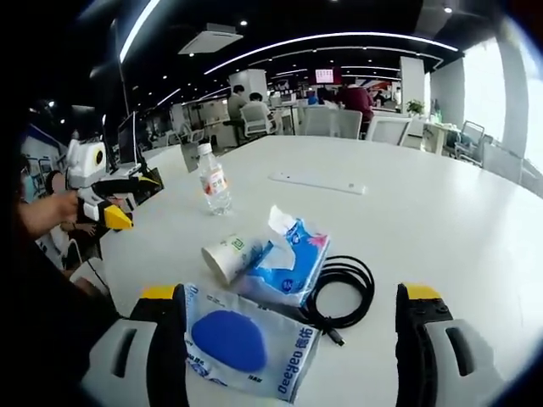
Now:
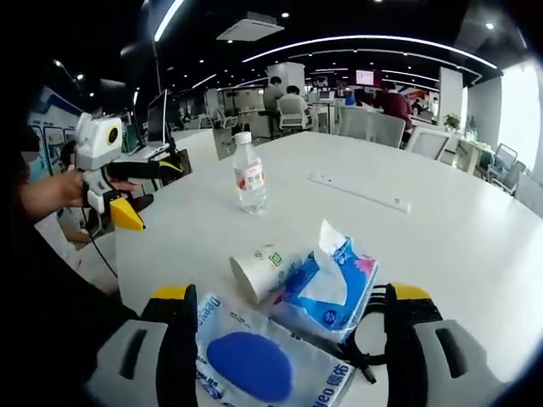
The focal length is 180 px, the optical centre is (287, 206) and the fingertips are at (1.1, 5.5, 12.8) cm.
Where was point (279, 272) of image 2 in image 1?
[242, 255]
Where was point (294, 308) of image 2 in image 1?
[255, 279]
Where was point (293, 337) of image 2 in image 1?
[260, 308]
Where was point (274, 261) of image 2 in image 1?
[236, 246]
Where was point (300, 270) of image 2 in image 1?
[261, 252]
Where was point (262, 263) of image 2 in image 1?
[226, 248]
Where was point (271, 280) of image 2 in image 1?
[236, 262]
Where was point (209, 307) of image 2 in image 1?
[189, 295]
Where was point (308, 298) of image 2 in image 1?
[264, 268]
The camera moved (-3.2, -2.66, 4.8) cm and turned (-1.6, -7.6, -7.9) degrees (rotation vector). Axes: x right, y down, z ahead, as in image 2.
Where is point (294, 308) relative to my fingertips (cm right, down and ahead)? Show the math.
Match in image 1: (255, 279)
Lens distortion: too large to triangulate
Depth ≈ 17.0 cm
Right of the camera ≈ 0.7 cm
Down from the camera ≈ 10.8 cm
From the fingertips = (right, down, depth) − fingertips = (0.7, 10.8, 17.0) − (1.1, 5.5, 12.8) = (-0.4, 5.3, 4.2) cm
Between the fingers? no
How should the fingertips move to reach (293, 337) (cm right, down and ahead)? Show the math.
Match in image 1: (260, 308)
Lens distortion: too large to triangulate
Depth ≈ 17.1 cm
Right of the camera ≈ 0.6 cm
Down from the camera ≈ 15.4 cm
From the fingertips = (right, down, depth) − fingertips = (0.6, 15.4, 17.1) − (1.1, 5.5, 12.8) = (-0.5, 9.9, 4.3) cm
Between the fingers? no
